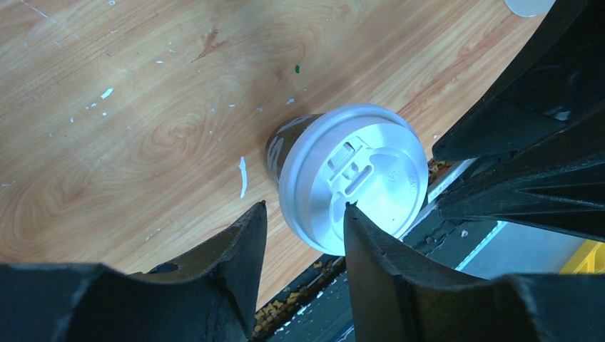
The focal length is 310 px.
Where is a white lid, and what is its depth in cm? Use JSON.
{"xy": [356, 159], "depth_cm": 15.6}
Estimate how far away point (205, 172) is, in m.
0.23
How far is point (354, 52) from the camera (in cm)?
26.0
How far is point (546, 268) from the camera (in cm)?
48.1
